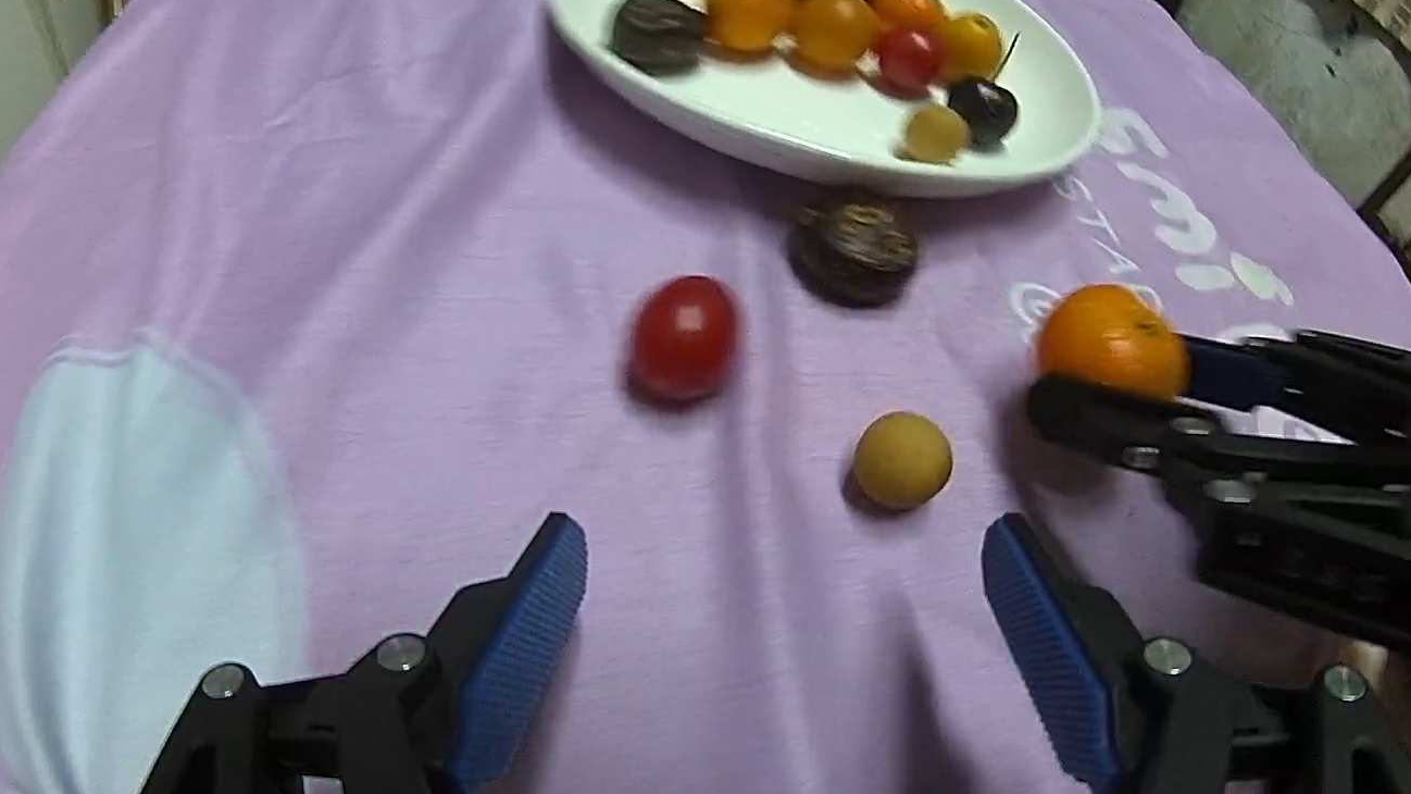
Prompt: For this image, determine the depth of the lilac-clothed tabletop at x=348, y=264. I need it in millimetres. Answer in JSON.
Response: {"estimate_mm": 162}

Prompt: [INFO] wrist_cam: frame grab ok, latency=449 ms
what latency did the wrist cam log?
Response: 449 ms

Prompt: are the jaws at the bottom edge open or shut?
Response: They're open, with a wide gap between them.

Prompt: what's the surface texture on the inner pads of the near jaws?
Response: The pads have a fine ribbed or grid-like texture.

Prompt: From this photo, how wide is the red tomato at x=682, y=338? I need it in millimetres. Answer in JSON.
Response: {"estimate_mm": 27}

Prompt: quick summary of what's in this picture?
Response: Two black grippers over a purple cloth, the right one holding an orange fruit, with a red tomato, a tan ball and a dark brown wrinkled item lying loose near a white plate of similar items.

